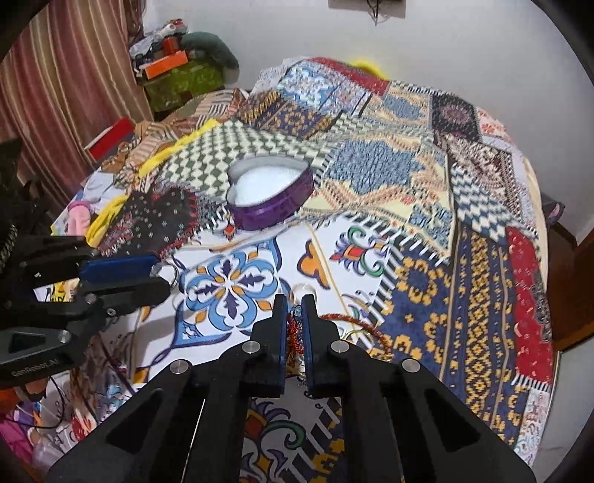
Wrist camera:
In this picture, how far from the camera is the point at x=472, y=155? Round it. 0.36 m
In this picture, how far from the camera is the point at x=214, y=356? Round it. 0.12 m
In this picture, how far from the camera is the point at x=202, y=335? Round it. 0.13 m
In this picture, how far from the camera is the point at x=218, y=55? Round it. 1.10 m
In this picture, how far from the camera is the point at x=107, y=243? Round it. 0.25 m
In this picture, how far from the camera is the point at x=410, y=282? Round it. 0.16 m
